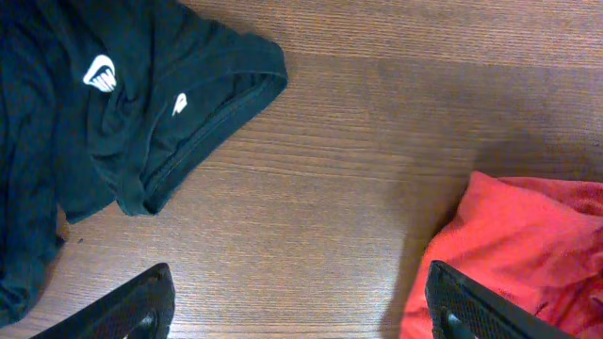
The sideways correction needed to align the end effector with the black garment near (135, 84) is 127 mm left.
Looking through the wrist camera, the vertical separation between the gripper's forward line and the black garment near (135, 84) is 29 mm up.
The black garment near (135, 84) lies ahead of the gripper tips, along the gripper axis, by 166 mm.
